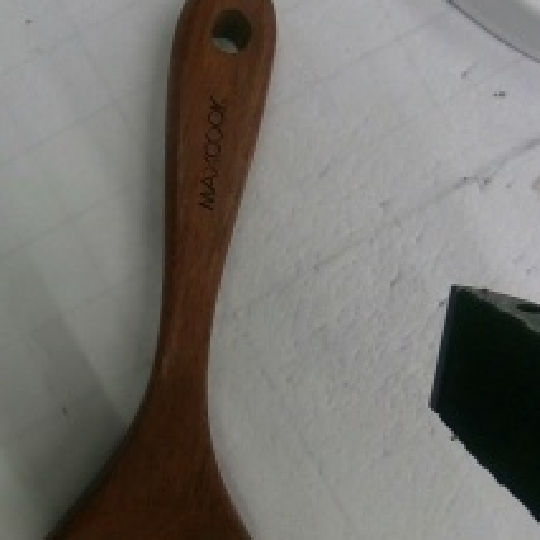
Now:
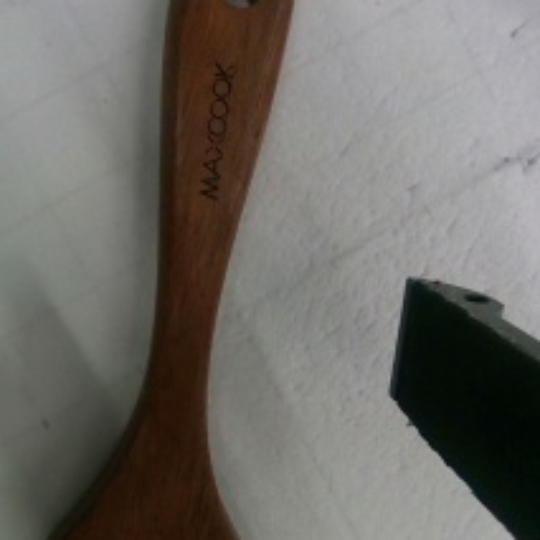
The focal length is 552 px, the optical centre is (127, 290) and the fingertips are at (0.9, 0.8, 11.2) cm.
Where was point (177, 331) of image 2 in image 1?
[181, 323]
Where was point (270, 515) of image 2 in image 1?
[266, 497]
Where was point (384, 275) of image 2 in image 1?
[362, 279]
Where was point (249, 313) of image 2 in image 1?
[244, 312]
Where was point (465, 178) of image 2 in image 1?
[429, 195]
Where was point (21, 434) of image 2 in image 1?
[43, 421]
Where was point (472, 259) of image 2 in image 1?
[439, 265]
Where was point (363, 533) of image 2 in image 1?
[352, 514]
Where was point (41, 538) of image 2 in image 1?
[61, 512]
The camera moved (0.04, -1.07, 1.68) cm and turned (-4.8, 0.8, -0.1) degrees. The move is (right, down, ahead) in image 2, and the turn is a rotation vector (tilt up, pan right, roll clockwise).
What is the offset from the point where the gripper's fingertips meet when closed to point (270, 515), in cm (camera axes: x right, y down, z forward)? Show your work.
In image 1: (266, 497)
Lens distortion: small
Corrected for the turn = (266, 497) rotated by (4.8, -0.8, 0.1) degrees = (254, 445)
Shift in y = 445 − 515 = -70 px
Pixels from centre = 445 − 290 = 155 px
Depth = (focal length × move down − pixels from centre × move ahead) ÷ shift = (552 × (-1.07) − 155 × 1.68) ÷ (-70) = (-590.64 − 260.4) ÷ (-70) = -851.04 ÷ (-70) = 12.2 cm
Right of the camera = (x − centre x) × depth ÷ focal length = (270 − 127) × 12.2 ÷ 552 = 3.2 cm
Down from the camera = (y − centre y) × depth ÷ focal length = (515 − 290) × 12.2 ÷ 552 = 5.0 cm
From the fingertips = (right, down, depth) − fingertips = (3.2, 5.0, 12.2) − (0.9, 0.8, 11.2) = (2.3, 4.2, 1.0) cm
Would closing now pinch that exact spot? no
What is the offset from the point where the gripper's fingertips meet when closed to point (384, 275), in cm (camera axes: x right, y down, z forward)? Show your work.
In image 1: (362, 279)
Lens distortion: small
Corrected for the turn = (362, 279) rotated by (4.8, -0.8, 0.1) degrees = (354, 233)
Shift in y = 233 − 275 = -42 px
Pixels from centre = 233 − 290 = -57 px
Depth = (focal length × move down − pixels from centre × move ahead) ÷ shift = (552 × (-1.07) − (-57) × 1.68) ÷ (-42) = (-590.64 − (-95.76)) ÷ (-42) = -494.88 ÷ (-42) = 11.8 cm
Right of the camera = (x − centre x) × depth ÷ focal length = (384 − 127) × 11.8 ÷ 552 = 5.5 cm
Down from the camera = (y − centre y) × depth ÷ focal length = (275 − 290) × 11.8 ÷ 552 = -0.3 cm
From the fingertips = (right, down, depth) − fingertips = (5.5, -0.3, 11.8) − (0.9, 0.8, 11.2) = (4.6, -1.1, 0.6) cm
Would closing now pinch that exact spot? maybe
